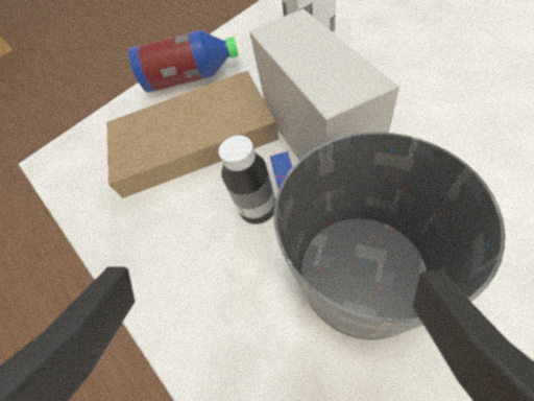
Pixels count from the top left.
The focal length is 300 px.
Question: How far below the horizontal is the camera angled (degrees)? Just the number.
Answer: 56

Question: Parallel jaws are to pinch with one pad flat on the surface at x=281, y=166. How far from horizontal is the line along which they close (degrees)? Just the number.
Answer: 90

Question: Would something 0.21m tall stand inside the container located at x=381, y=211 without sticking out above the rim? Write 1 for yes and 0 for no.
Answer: 0

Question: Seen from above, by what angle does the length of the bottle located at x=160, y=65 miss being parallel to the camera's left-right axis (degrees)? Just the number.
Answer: 9

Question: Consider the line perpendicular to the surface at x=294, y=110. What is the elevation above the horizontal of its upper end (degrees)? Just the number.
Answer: 0

